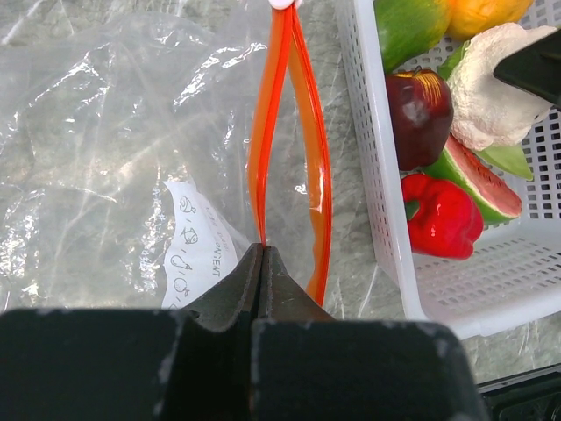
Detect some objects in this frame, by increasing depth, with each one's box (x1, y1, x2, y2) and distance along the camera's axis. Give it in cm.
dark red apple: [386, 68, 453, 171], 27.2 cm
red bell pepper: [401, 174, 484, 260], 28.4 cm
green papaya: [373, 0, 451, 74], 28.7 cm
white plastic basket: [335, 0, 561, 339], 31.4 cm
watermelon slice: [423, 135, 522, 225], 33.4 cm

